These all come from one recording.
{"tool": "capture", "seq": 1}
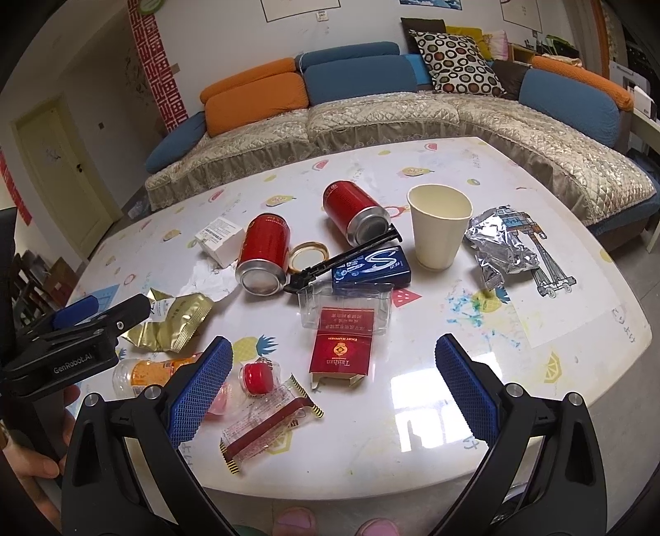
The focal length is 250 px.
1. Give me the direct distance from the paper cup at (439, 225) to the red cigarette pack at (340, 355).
16.0 centimetres
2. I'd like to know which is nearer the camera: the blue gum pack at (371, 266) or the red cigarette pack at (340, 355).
the red cigarette pack
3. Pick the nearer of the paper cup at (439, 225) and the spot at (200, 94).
the paper cup at (439, 225)
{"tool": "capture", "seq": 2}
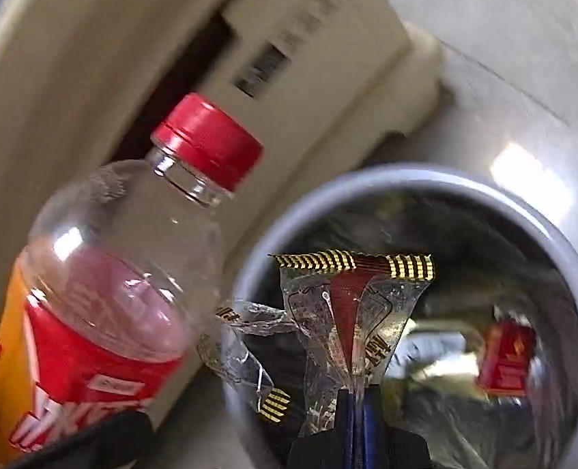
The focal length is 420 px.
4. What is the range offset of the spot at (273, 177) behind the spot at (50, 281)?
33.2 centimetres
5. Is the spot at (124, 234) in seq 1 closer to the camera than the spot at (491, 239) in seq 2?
no
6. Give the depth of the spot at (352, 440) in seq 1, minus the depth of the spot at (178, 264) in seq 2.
8.0 centimetres
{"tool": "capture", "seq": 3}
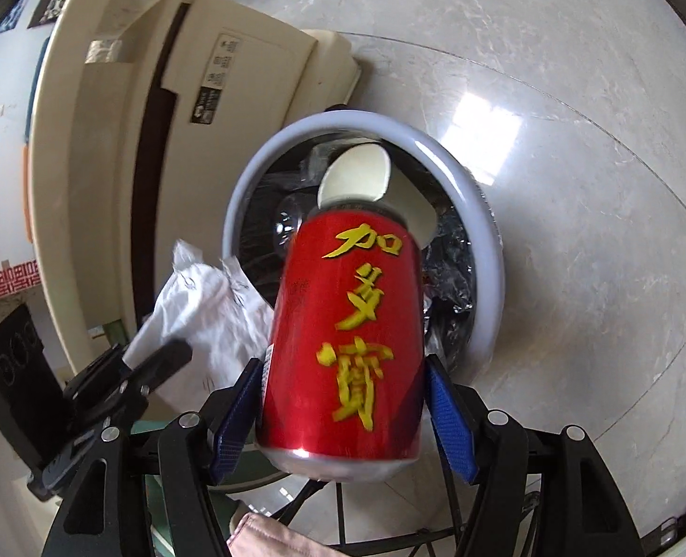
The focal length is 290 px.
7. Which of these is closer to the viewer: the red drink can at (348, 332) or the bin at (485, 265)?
the red drink can
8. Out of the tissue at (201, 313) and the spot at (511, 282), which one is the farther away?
the spot at (511, 282)
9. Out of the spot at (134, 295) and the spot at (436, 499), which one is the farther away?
the spot at (436, 499)
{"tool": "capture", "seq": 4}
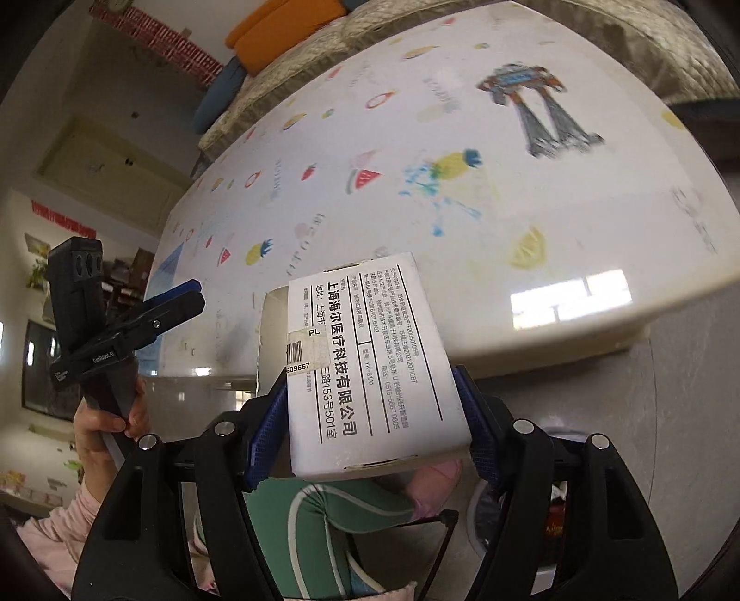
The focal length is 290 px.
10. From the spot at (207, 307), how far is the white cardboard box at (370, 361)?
43.1 centimetres
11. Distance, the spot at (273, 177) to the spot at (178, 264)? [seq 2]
32.8 centimetres
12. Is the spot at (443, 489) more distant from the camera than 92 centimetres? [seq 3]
no
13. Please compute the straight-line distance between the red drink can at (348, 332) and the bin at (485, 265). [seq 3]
8.4 centimetres
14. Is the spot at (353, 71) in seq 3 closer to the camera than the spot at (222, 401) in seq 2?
yes
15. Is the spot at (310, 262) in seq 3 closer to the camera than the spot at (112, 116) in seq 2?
yes
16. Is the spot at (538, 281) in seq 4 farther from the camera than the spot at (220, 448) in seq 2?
no
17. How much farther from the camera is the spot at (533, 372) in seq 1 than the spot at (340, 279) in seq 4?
5.4 centimetres
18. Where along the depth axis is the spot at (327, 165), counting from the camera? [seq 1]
57.4 centimetres
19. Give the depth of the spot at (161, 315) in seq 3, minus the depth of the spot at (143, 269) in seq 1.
-29.6 centimetres
